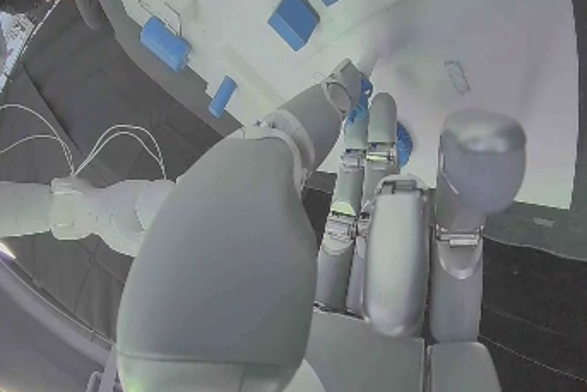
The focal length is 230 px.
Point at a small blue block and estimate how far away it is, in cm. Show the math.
Location: (293, 19)
Endpoints: (278, 34), (309, 3)
Apparent size = √((309 − 278)² + (34 − 3)²) = 44 px
Physical size ≈ 2.1 cm
Distance = focal length × physical size ÷ apparent size = 230 × 2.1 ÷ 44 = 11.0 cm
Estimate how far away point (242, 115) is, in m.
0.325
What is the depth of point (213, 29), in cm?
19.8
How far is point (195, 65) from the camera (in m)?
0.305
